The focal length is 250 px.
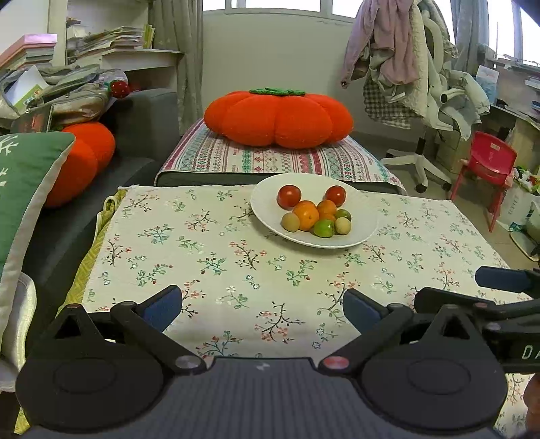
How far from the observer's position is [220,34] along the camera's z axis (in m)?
1.521

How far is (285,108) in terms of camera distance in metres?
0.483

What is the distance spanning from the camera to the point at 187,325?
0.856ft

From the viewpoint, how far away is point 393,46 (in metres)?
0.804

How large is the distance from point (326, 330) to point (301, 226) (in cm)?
16.8

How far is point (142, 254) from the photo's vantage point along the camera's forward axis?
1.109 ft

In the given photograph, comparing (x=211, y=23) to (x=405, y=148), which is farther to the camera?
(x=405, y=148)

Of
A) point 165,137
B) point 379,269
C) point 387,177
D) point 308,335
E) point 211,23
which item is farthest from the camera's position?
point 211,23

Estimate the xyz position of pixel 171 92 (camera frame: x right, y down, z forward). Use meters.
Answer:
(-0.262, -0.401, 0.617)

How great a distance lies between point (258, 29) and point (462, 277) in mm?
2044

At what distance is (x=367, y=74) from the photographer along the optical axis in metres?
1.114

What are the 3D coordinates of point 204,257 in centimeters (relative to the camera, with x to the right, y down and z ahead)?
(-8.2, 3.7, 35.1)

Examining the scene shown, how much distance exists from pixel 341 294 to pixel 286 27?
2.022 metres

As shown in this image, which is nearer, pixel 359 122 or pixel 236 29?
pixel 236 29

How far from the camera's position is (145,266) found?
0.323m

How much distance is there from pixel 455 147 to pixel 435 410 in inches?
90.17

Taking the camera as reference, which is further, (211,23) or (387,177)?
(211,23)

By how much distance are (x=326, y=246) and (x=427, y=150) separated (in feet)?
7.402

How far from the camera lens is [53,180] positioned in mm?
269

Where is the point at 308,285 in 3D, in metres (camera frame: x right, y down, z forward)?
(0.059, 0.070, 0.318)

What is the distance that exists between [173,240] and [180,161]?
0.676ft

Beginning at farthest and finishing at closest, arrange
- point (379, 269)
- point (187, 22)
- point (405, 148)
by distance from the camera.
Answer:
point (405, 148) > point (187, 22) > point (379, 269)

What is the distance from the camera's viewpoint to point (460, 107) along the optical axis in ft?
3.253
